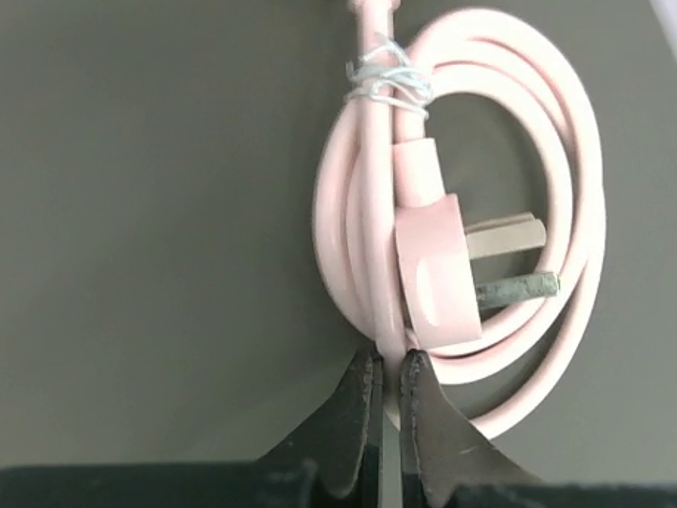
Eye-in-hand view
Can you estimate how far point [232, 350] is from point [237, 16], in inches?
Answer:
3.3
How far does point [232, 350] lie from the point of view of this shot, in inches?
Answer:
5.7
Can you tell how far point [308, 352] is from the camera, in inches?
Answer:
6.0
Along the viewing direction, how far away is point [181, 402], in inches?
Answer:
5.5
